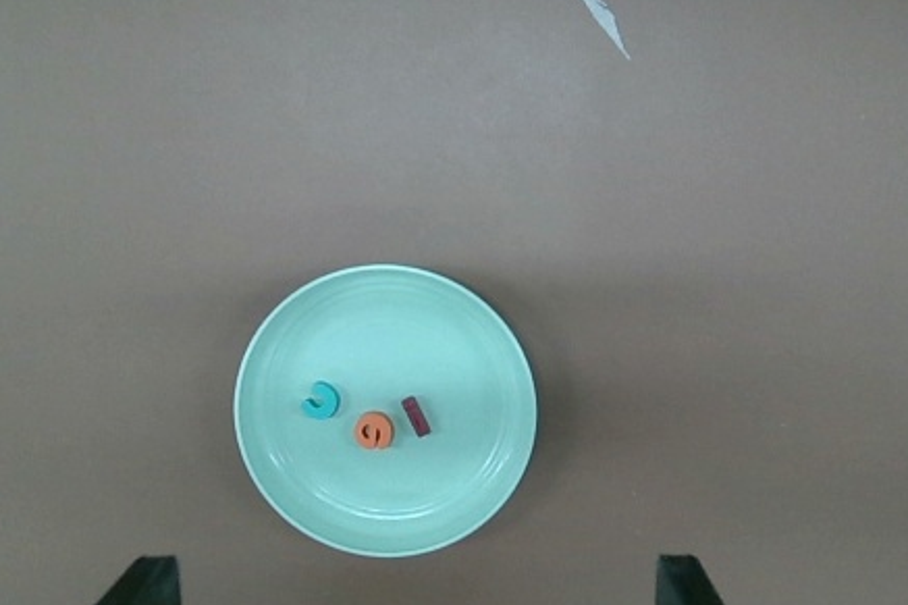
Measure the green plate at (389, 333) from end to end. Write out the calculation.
Actual span ≈ 19.6 cm
Opposite edges: (235, 411), (535, 411)
Apparent span = 535 − 235 = 300 px
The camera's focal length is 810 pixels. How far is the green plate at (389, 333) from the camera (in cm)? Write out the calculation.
Distance = focal length × actual span ÷ apparent span = 810 × 19.6 ÷ 300 = 52.9 cm
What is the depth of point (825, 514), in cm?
56.0
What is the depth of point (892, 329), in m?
0.545
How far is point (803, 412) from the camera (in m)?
0.552
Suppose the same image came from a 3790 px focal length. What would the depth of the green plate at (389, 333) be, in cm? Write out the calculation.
Distance = focal length × actual span ÷ apparent span = 3790 × 19.6 ÷ 300 = 247.6 cm
